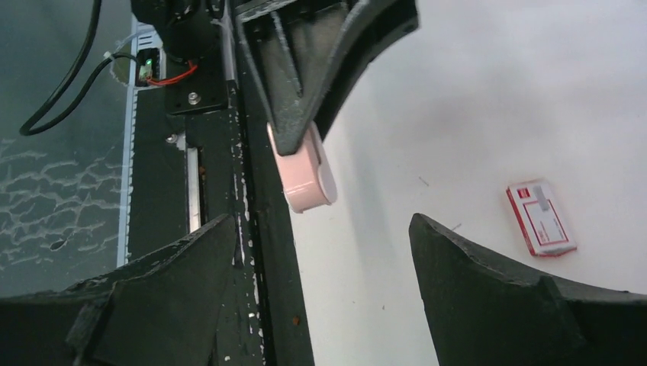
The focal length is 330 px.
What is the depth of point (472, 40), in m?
0.421
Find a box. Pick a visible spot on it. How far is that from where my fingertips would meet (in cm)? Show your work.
Where the fingertips would meet: pixel (322, 221), depth: about 14.9 cm
Box: pixel (535, 206), depth: about 31.4 cm
Forward = object depth - fingertip depth = 31.4 - 14.9 = 16.5 cm
Right of the fingertips: about 20.4 cm
Down from the fingertips: about 0.5 cm
Total distance = sqrt(forward^2 + right^2 + down^2) = sqrt(16.5^2 + 20.4^2 + 0.5^2) = 26.2 cm
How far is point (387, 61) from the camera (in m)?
0.410
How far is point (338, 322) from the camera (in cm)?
28.8
